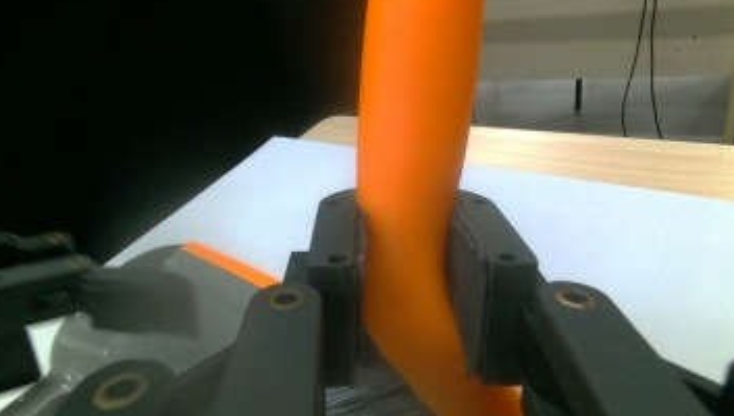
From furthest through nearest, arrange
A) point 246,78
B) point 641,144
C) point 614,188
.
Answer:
1. point 246,78
2. point 641,144
3. point 614,188

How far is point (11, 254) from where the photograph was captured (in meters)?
0.164

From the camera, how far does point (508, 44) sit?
1.377 m

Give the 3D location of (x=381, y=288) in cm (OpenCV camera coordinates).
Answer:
(0.3, 1.6, 9.0)

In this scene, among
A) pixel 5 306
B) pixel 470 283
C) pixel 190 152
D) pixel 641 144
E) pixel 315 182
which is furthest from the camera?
pixel 190 152

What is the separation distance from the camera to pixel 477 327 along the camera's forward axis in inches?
3.05

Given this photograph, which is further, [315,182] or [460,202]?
[315,182]

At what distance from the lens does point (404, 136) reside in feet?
0.274

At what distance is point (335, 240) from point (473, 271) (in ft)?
0.082

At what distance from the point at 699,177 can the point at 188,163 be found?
845 mm

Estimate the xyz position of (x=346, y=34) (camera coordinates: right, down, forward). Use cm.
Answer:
(-5.6, -46.7, 120.4)

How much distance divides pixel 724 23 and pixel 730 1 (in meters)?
0.053

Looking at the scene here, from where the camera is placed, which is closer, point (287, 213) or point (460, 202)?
point (460, 202)

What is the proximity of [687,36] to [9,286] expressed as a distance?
143.0 centimetres

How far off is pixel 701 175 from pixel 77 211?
88.4 cm

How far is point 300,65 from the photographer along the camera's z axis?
1.108m

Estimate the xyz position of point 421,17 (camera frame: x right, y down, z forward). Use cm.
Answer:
(0.9, -3.3, 7.7)

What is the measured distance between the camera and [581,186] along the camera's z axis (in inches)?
13.90

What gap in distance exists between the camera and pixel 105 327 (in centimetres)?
16.1

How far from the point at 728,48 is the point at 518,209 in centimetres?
115.7

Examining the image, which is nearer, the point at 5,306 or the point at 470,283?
the point at 470,283

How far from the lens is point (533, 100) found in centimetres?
179.0

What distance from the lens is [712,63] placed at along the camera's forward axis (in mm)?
1147
